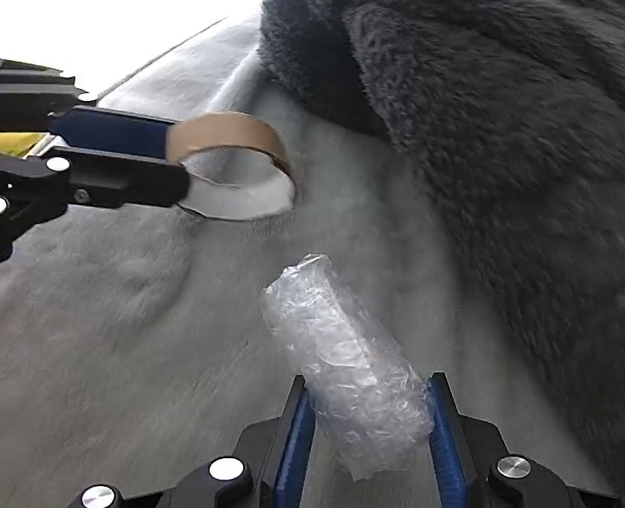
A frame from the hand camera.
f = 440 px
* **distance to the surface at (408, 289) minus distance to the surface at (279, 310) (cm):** 5.5
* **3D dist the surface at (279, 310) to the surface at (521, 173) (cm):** 9.4
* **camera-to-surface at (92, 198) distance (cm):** 13.4
